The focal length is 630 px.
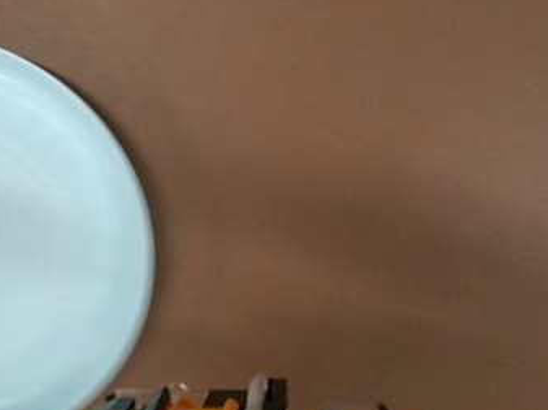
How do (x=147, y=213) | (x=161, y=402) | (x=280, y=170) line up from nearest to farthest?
(x=161, y=402) < (x=147, y=213) < (x=280, y=170)

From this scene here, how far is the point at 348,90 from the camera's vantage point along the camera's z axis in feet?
0.97

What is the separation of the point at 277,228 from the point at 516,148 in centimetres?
12.2

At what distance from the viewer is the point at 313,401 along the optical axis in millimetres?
315

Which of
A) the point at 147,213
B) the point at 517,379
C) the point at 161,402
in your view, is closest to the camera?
the point at 161,402

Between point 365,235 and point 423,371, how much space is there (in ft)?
0.26

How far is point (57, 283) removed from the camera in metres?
0.29

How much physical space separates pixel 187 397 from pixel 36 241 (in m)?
0.17

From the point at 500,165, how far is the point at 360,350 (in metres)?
0.11

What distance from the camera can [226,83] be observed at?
0.950ft

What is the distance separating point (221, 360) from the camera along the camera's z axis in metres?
0.31

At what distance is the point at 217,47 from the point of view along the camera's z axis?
0.941 ft

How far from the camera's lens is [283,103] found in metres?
0.29

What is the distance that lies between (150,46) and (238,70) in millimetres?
40

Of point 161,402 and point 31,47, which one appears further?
point 31,47

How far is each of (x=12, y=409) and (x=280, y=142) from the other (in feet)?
0.58

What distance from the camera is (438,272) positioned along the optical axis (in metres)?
0.31

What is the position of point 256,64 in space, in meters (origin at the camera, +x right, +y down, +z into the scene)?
(-0.008, -0.063, 0.289)

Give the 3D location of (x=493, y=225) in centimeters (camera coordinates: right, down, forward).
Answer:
(10.9, 1.0, 31.0)

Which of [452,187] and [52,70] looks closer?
[52,70]

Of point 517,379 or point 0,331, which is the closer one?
point 0,331

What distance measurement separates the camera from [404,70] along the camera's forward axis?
29.5cm

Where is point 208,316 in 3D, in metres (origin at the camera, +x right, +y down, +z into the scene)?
(-0.031, 0.054, 0.304)
